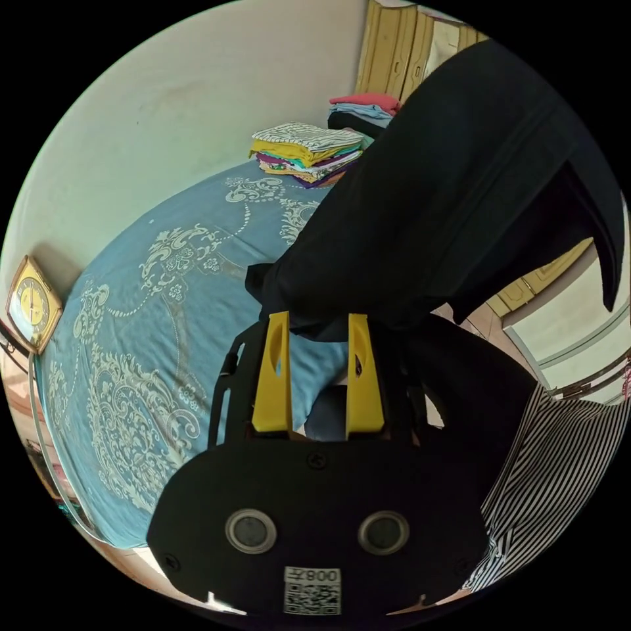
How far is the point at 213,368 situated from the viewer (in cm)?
35.5

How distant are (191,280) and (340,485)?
575 millimetres

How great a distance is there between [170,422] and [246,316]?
30.9cm

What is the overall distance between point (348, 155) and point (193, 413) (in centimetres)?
111.6

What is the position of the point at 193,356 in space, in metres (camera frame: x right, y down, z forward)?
(-0.289, 0.083, 0.362)

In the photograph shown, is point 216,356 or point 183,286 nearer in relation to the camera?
point 216,356

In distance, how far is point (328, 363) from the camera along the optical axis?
1.253 feet

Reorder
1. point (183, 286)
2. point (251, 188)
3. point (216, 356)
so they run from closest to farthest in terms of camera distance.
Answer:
point (216, 356)
point (183, 286)
point (251, 188)

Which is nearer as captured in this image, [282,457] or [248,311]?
[282,457]

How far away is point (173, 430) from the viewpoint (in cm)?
28.2

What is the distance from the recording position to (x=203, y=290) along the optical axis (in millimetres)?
439

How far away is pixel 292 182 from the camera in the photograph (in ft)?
2.354

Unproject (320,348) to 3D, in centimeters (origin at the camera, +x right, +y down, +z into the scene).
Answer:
(0.2, 5.9, 39.5)

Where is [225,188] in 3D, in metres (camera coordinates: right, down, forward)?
(-0.451, -0.632, 0.678)

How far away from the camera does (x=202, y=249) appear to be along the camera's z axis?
0.505m

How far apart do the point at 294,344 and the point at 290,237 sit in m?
0.351

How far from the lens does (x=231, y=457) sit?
0.046 metres

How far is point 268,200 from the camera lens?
2.088 feet

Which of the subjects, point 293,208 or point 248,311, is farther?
point 293,208

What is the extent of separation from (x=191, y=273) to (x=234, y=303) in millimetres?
196

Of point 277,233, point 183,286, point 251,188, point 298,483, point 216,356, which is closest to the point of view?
point 298,483

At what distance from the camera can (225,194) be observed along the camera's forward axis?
25.60 inches

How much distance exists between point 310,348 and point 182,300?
1.224ft
